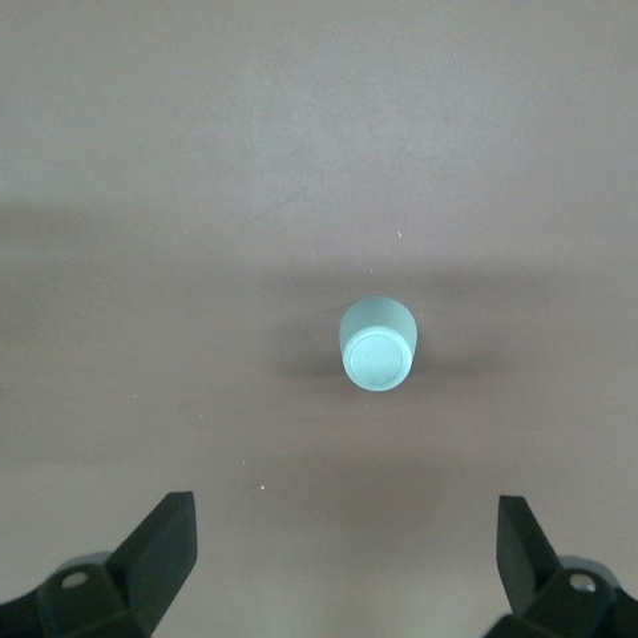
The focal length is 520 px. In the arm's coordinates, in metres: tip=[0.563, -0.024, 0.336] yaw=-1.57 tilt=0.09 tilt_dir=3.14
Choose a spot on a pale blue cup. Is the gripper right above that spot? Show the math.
Pale blue cup: pixel (378, 332)
Going straight down, the gripper lands at: (369, 329)
Error right in the image ~ 0.007 m
Error up in the image ~ -0.002 m
Image right, in the arm's axes = (cos(yaw), sin(yaw)) = (cos(-1.57), sin(-1.57)) = (0.001, -1.000)
Image up, in the arm's axes = (-sin(yaw), cos(yaw)) = (1.000, 0.001)
Move = error right * image right + error up * image up = 0.007 * (0.001, -1.000) + (-0.002) * (1.000, 0.001) = (-0.002, -0.007) m
New position = tip + move = (0.563, -0.024) + (-0.002, -0.007) = (0.561, -0.031) m
Length of the move = sqrt((-0.002)**2 + (-0.007)**2) = 0.007 m
Lined up (within 0.02 m)? 0.007 < 0.02, so yes
